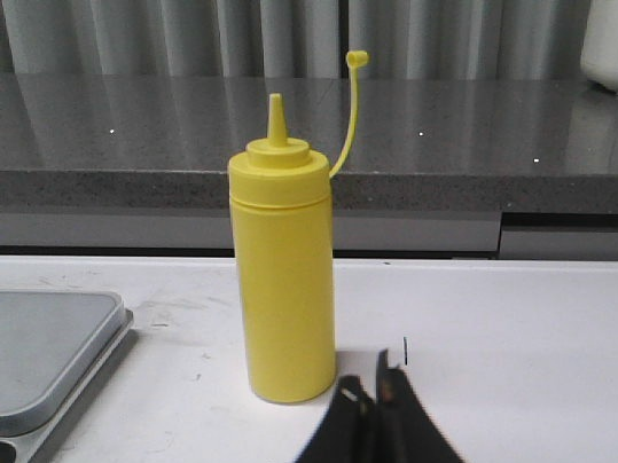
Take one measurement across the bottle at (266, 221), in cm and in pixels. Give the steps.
True size ≈ 6.2 cm
Opposite edges: (230, 218), (332, 228)
Size in the image = √((332 - 230)² + (228 - 218)²) = 102 px
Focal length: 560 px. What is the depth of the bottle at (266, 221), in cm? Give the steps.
Depth = focal length · true size / size in the image = 560 · 6.2 / 102 = 34.0 cm
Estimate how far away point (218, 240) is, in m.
0.60
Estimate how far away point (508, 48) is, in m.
1.13
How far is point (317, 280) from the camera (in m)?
0.35
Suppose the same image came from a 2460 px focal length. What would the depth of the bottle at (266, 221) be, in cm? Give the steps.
Depth = focal length · true size / size in the image = 2460 · 6.2 / 102 = 149.5 cm
